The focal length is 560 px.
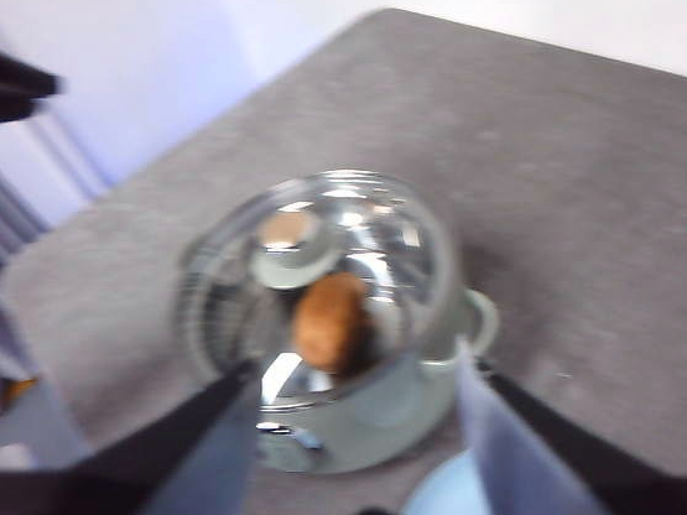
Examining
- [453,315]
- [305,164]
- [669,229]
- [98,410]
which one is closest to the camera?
[453,315]

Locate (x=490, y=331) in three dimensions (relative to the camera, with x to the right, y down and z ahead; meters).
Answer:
(0.106, 0.053, 0.397)

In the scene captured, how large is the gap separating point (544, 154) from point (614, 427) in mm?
337

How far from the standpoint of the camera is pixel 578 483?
77 mm

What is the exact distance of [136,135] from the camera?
1460 millimetres

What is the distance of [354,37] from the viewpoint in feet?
3.195

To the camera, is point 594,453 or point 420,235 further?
point 420,235

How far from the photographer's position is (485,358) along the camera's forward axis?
1.666 ft

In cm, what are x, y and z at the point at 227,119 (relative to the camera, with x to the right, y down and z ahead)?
(-18.6, -22.2, 90.6)

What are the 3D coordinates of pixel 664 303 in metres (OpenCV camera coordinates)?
(0.289, 0.042, 0.494)

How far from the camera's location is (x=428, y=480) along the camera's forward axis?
0.430 m

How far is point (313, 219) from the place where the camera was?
0.431 metres

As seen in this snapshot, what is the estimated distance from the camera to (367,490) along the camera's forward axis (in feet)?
1.521

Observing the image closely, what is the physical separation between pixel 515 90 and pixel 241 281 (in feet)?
1.534

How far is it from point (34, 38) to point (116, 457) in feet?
4.587

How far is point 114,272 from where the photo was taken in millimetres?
727

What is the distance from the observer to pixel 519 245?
1.909 feet

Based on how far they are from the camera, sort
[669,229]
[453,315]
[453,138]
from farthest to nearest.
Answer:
[453,138], [669,229], [453,315]

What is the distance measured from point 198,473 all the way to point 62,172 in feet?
4.870

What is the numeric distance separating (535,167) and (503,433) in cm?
59.5

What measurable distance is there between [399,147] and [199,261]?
0.346 meters

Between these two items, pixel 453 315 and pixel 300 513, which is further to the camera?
pixel 300 513
